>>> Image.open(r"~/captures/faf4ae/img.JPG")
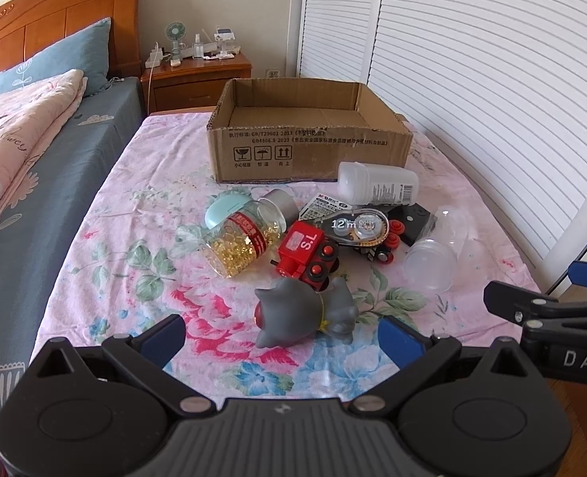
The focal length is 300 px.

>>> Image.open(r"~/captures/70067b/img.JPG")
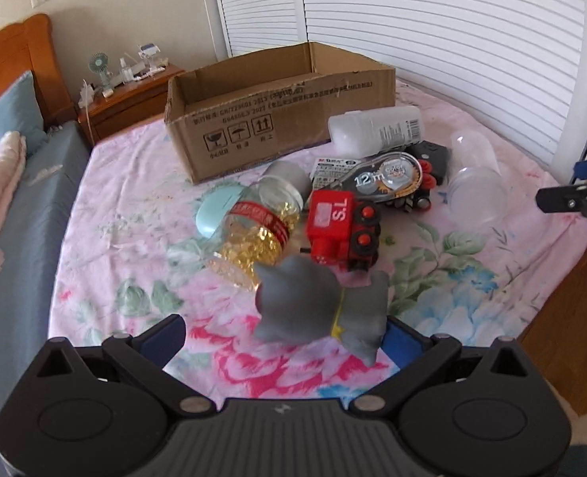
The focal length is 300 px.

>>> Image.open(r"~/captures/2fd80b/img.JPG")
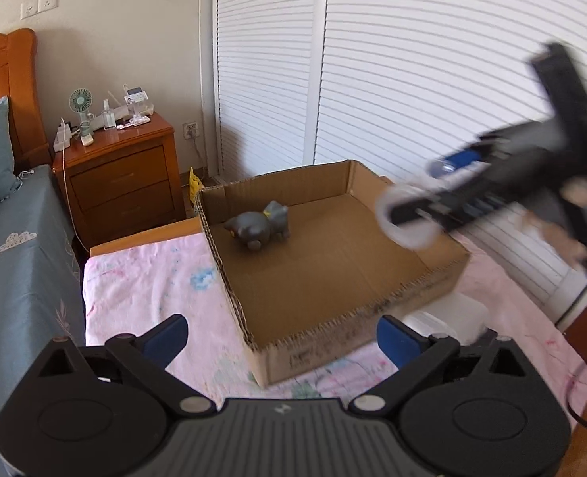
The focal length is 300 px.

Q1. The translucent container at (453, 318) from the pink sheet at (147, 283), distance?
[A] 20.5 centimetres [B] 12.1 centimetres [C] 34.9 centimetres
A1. [C] 34.9 centimetres

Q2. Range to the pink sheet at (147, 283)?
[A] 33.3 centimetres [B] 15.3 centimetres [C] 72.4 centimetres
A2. [A] 33.3 centimetres

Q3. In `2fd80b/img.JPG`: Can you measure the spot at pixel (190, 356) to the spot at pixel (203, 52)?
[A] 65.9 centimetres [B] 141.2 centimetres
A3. [B] 141.2 centimetres

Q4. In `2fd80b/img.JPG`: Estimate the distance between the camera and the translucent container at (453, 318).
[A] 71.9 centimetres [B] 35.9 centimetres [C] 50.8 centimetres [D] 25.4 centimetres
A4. [D] 25.4 centimetres

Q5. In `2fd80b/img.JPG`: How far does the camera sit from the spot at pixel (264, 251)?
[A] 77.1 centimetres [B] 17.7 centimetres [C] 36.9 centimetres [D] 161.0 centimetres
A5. [C] 36.9 centimetres

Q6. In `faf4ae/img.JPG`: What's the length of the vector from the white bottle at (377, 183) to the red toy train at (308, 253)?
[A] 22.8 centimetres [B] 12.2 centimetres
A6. [B] 12.2 centimetres

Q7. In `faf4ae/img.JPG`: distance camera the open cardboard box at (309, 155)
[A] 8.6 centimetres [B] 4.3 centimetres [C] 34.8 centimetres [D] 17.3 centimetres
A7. [C] 34.8 centimetres

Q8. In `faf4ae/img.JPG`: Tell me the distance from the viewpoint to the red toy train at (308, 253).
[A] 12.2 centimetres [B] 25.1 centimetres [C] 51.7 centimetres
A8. [B] 25.1 centimetres

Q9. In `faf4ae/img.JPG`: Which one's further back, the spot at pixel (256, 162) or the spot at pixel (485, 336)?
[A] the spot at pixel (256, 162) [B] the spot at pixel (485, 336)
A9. [A] the spot at pixel (256, 162)

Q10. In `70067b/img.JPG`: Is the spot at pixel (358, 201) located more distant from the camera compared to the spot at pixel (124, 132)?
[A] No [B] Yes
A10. [A] No

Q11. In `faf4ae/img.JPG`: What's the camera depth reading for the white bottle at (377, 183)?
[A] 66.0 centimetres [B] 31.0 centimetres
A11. [B] 31.0 centimetres

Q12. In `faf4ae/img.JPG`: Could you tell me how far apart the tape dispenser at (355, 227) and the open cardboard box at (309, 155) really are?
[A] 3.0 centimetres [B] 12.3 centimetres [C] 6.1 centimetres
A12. [B] 12.3 centimetres

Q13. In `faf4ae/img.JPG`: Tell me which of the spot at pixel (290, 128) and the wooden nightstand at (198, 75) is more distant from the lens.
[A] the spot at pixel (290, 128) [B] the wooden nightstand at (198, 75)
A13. [B] the wooden nightstand at (198, 75)

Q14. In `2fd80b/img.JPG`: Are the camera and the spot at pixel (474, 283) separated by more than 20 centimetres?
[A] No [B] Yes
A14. [B] Yes

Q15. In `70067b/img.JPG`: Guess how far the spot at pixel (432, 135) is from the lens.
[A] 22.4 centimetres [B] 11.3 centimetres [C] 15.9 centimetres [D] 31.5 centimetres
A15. [D] 31.5 centimetres

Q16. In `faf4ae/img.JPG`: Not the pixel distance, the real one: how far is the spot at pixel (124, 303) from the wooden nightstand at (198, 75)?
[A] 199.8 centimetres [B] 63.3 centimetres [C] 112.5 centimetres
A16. [C] 112.5 centimetres

